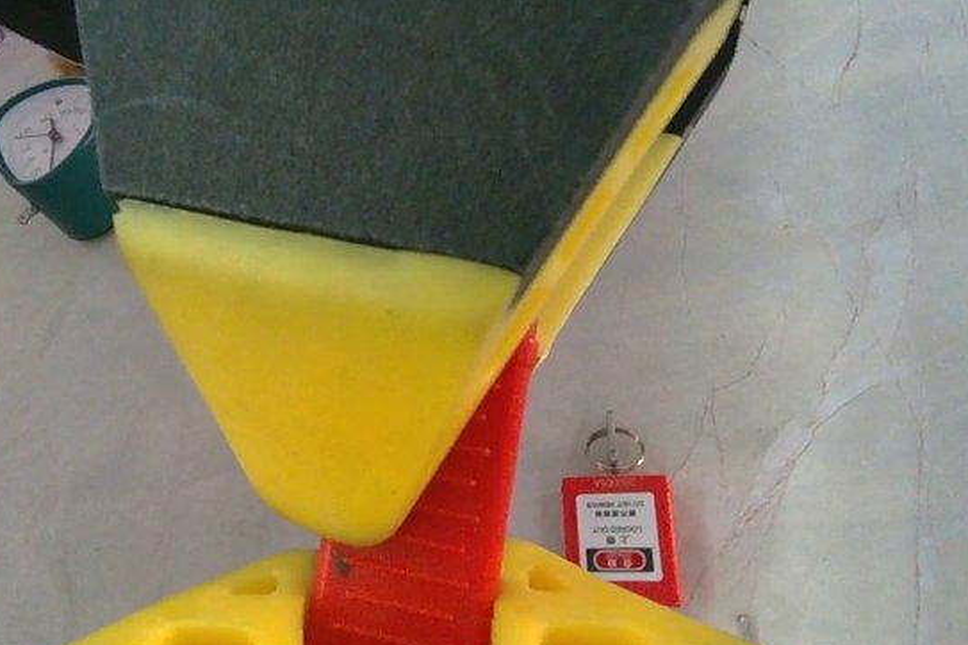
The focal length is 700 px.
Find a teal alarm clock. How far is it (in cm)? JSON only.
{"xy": [40, 134], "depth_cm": 40.5}
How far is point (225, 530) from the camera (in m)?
0.323
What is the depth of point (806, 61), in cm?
32.0
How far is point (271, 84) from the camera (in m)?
0.048
